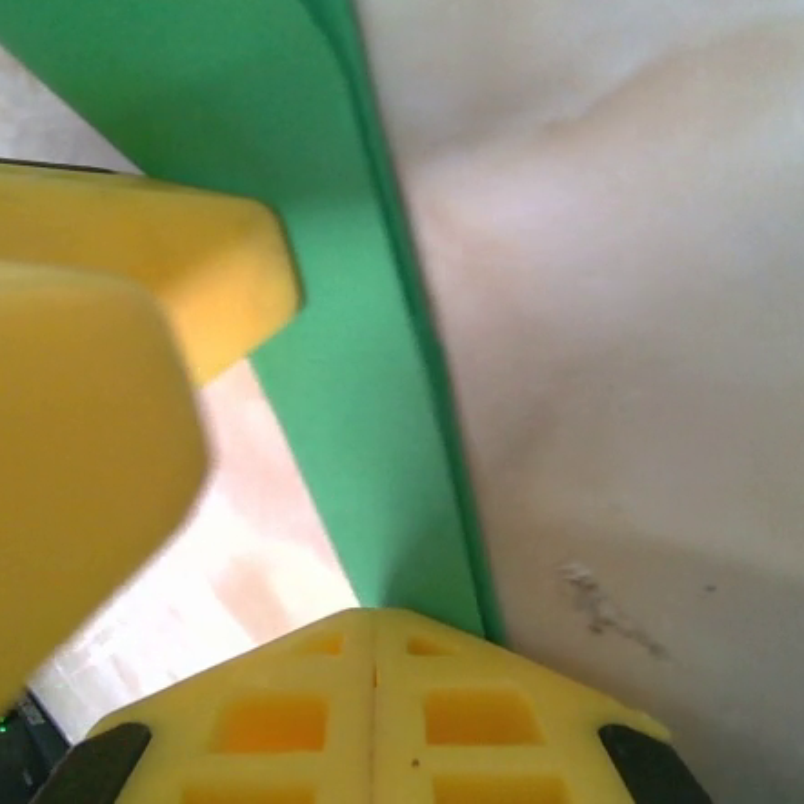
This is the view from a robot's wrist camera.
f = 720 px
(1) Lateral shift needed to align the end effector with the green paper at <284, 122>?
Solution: Left 0.4 inches.
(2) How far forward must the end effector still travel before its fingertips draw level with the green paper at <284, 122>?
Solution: About 0.4 inches.
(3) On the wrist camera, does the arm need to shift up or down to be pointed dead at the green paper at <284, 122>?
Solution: Up.
